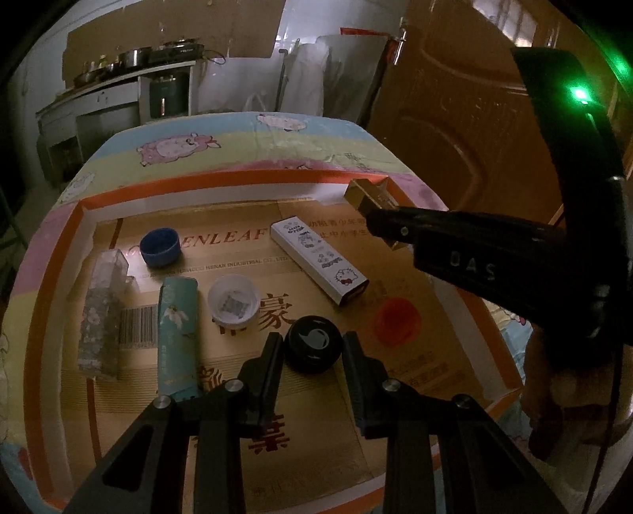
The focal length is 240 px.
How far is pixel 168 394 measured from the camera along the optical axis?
89mm

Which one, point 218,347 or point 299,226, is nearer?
point 218,347

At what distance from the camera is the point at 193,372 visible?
101 mm

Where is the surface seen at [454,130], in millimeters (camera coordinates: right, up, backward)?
(386, 399, -494)

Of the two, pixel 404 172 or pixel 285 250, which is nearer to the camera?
pixel 285 250

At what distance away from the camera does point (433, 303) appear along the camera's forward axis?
0.570ft

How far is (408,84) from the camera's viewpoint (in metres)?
0.611

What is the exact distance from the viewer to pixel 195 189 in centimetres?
17.3

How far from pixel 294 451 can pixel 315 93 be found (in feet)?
4.575

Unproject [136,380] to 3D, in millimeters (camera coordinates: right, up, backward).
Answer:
(-97, -57, -97)

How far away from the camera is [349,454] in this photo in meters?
0.100

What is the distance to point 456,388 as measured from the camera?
0.435ft

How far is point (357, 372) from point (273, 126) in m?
0.399

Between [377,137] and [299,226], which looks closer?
[299,226]

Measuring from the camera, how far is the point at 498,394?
120 millimetres

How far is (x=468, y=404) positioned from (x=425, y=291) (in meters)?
0.125

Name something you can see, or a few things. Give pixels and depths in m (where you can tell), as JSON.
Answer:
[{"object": "mottled clear box", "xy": [101, 316]}, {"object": "shallow orange-rimmed tray", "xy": [198, 180], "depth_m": 0.169}, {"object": "black round lid", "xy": [313, 350], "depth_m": 0.113}, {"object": "teal box", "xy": [178, 328], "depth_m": 0.109}, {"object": "white cap", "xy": [234, 299], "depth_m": 0.129}, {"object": "white cartoon-print box", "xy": [319, 261], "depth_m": 0.154}]

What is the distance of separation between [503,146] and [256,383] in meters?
0.631
